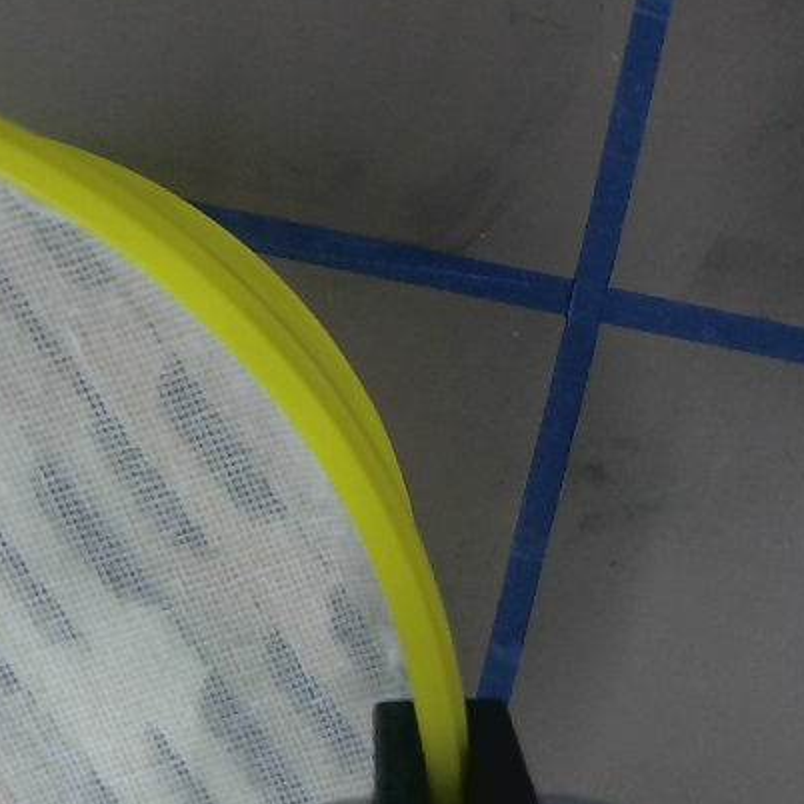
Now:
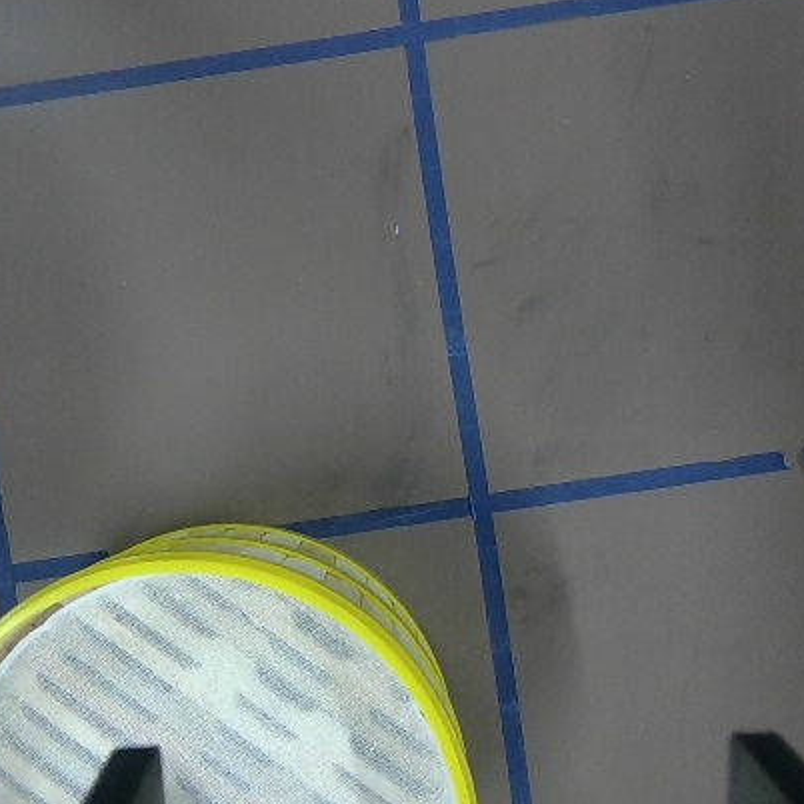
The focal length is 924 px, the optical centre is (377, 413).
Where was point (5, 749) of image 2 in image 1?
out of view
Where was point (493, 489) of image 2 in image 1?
[618, 281]
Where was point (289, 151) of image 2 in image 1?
out of view
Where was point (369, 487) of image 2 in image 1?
[407, 197]
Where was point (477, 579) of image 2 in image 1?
[532, 425]
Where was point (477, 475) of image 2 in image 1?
[601, 247]
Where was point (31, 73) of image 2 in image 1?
out of view
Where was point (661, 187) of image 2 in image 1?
out of view
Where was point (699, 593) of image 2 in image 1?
out of view
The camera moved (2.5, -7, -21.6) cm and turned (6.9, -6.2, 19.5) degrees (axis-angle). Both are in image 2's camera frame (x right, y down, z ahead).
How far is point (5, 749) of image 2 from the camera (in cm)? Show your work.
Match in image 1: out of view, so can't triangulate
Depth: about 38.4 cm
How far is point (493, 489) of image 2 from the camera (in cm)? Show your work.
Match in image 1: (618, 281)
Lens distortion: small
With the camera's turn undone = (618, 281) rotated by (-6.9, 6.2, -19.5) degrees = (681, 298)
Parallax in y = 298 - 489 = -191 px
Pixels from centre = 298 - 413 = -115 px
Depth = (focal length * move down - pixels from centre * move ahead) / parallax = (924 * (-7) - (-115) * (-21.6)) / (-191) = (-6468 - 2484) / (-191) = -8952 / (-191) = 46.9 cm
